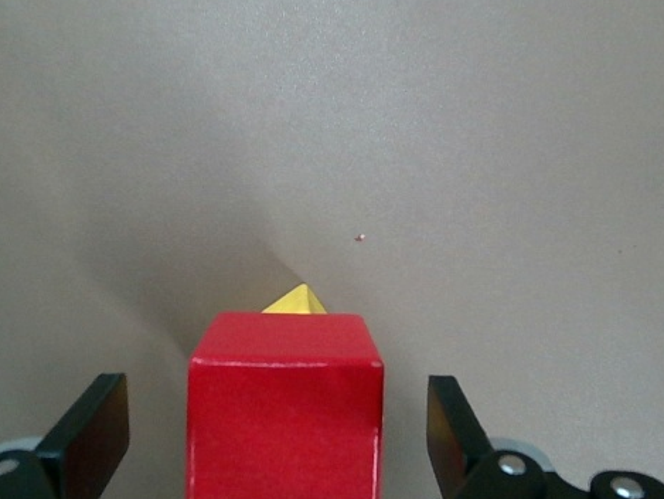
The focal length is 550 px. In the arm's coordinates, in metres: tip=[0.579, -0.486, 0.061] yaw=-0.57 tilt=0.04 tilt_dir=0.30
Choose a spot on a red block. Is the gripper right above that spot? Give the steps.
Red block: at (285, 386)
Spot straight below the gripper: (278, 391)
Offset right in the image ≈ 0.004 m
Offset up in the image ≈ 0.013 m
Image right, in the arm's axes = (cos(yaw), sin(yaw)) = (cos(-0.57), sin(-0.57)) = (0.842, -0.540)
Image up, in the arm's axes = (-sin(yaw), cos(yaw)) = (0.540, 0.842)
Move = offset right × image right + offset up × image up = 0.004 × (0.842, -0.540) + 0.013 × (0.540, 0.842) = (0.010, 0.009) m
Target = tip + move = (0.579, -0.486) + (0.010, 0.009) = (0.589, -0.477) m
Length of the move = √(0.010² + 0.009²) = 0.013 m
Lined up (within 0.02 m)? 0.013 < 0.02, so yes
